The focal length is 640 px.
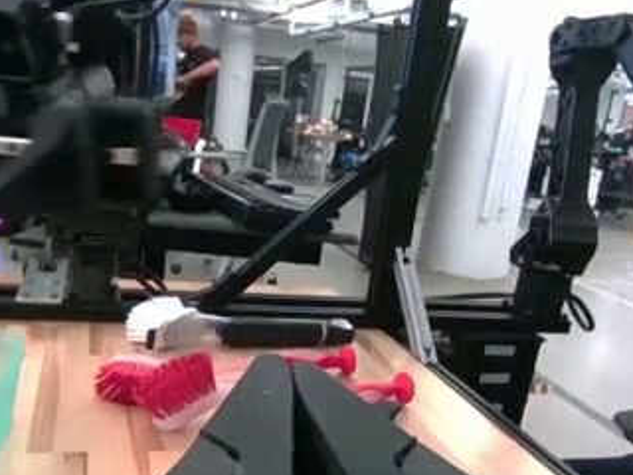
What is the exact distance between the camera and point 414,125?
27.47 inches

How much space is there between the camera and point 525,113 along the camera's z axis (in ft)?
12.085

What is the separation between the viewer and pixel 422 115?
0.697 meters

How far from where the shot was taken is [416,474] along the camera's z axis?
0.219ft

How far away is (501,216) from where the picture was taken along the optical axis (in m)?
3.789
